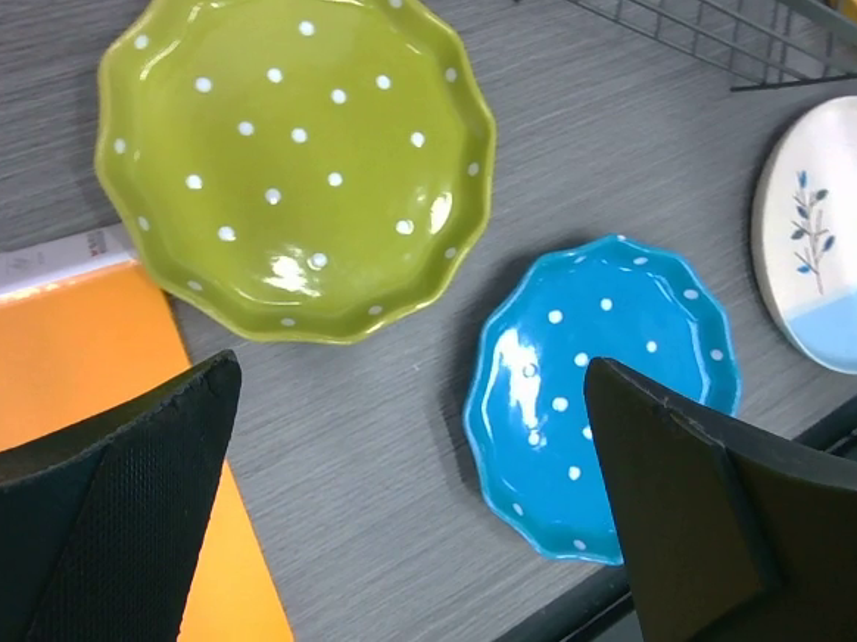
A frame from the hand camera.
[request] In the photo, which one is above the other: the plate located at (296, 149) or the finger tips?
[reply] the plate located at (296, 149)
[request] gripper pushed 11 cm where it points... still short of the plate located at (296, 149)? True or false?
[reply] true
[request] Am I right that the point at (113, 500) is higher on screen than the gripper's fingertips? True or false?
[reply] false
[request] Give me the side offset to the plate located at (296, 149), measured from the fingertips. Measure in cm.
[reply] left by 6.3 cm
